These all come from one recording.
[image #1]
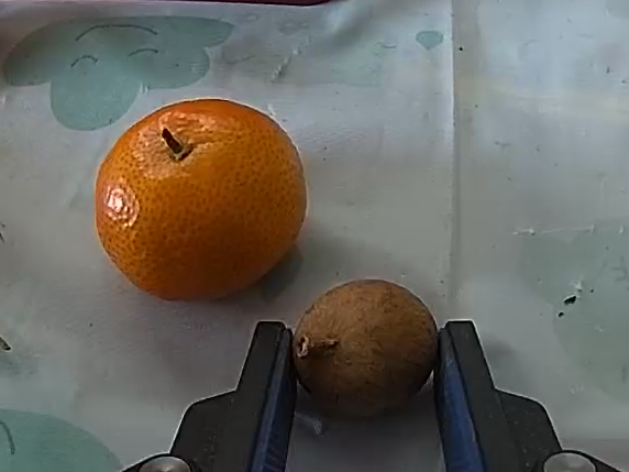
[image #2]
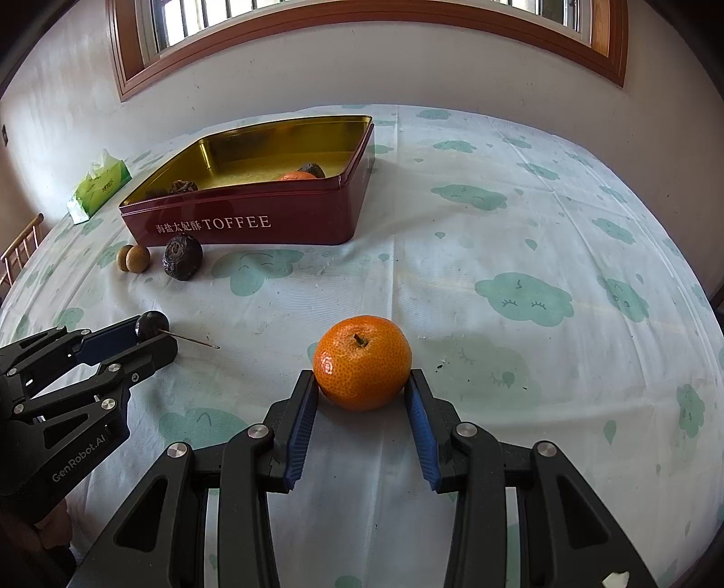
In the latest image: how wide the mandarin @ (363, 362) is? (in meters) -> 0.041 m
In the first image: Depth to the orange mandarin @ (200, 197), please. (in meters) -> 0.117 m
